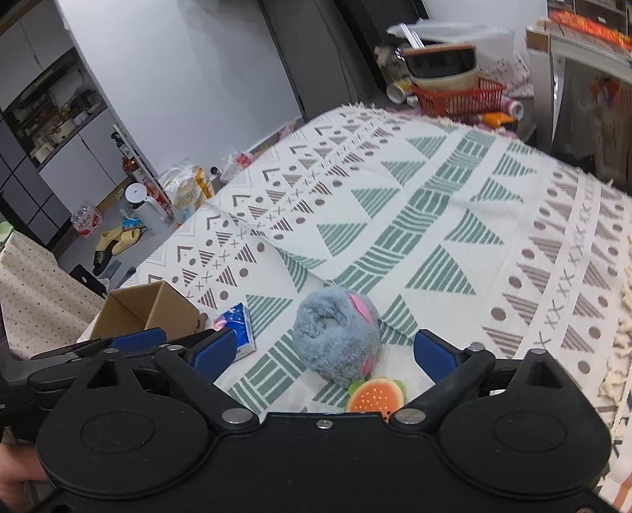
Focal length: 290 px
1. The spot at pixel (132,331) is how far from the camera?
about 411 millimeters
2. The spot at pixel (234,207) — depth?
about 547 millimeters
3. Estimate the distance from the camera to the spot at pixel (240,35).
about 1156 millimeters
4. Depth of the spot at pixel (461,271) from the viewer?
about 310 millimeters
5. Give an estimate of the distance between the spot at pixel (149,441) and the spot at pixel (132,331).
about 477 millimeters
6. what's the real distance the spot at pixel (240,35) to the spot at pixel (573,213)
about 1597 millimeters
